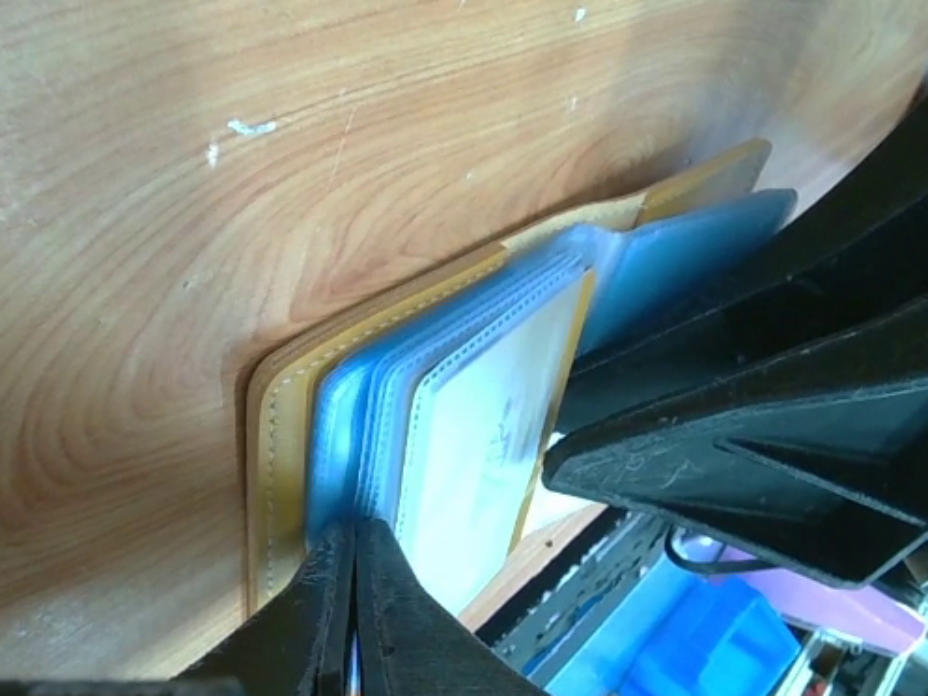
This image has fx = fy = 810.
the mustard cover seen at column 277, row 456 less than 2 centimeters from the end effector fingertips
nope
